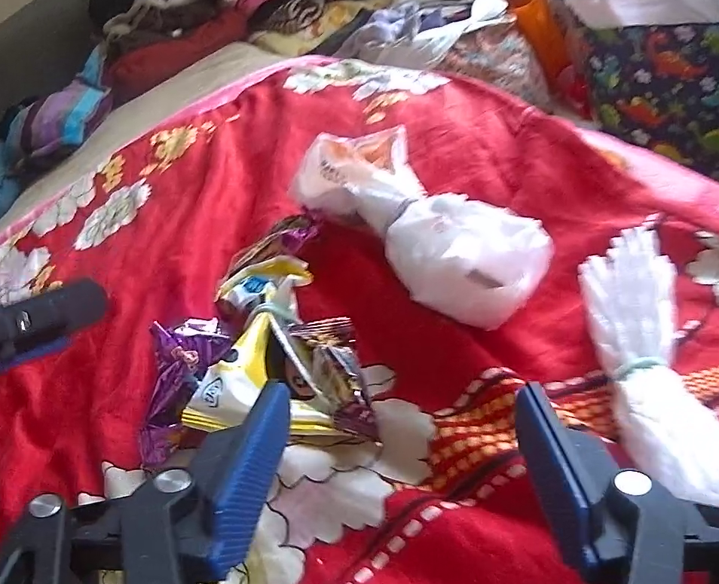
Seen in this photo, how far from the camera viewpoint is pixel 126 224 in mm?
429

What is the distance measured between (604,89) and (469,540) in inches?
46.86

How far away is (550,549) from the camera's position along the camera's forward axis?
0.132 metres

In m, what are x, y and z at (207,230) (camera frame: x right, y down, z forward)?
(-0.110, -0.043, 0.319)

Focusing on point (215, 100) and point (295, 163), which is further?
point (215, 100)

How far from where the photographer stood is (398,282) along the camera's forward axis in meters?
0.234

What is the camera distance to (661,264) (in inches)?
6.80

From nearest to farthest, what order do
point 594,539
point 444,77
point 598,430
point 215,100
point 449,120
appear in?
point 594,539 → point 598,430 → point 449,120 → point 444,77 → point 215,100

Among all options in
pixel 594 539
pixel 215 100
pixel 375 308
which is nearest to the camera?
pixel 594 539

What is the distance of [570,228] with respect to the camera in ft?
0.771

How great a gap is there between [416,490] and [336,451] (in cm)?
3.8

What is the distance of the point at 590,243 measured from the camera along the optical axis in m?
0.221

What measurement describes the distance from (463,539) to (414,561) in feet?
0.063

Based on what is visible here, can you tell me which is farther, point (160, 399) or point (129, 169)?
point (129, 169)

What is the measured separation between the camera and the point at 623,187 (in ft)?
0.759

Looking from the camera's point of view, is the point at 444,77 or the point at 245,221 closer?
the point at 245,221

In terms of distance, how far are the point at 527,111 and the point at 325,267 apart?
197 mm

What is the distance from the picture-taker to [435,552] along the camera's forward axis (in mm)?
142

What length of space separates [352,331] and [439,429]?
76 millimetres

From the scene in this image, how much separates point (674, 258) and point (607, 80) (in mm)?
1016

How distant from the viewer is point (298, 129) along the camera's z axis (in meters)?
0.433

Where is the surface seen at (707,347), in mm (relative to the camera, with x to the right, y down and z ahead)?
(154, 27, 163)

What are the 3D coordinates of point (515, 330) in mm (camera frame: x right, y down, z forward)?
(73, 19, 210)
